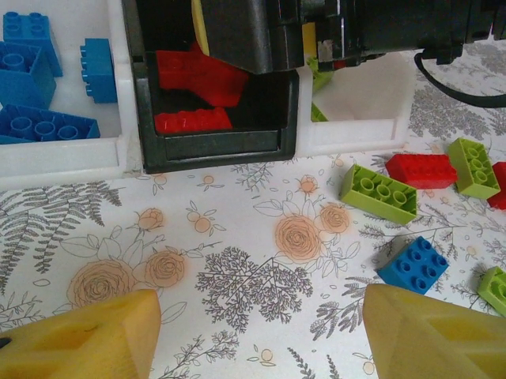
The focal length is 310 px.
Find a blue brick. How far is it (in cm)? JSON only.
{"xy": [27, 79], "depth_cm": 22.6}
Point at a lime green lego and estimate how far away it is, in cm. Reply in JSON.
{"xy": [368, 189], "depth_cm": 27.6}
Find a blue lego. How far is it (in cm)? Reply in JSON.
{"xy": [419, 266], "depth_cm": 24.2}
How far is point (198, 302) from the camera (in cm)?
20.9
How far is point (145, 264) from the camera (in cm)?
21.4
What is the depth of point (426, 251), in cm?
24.8
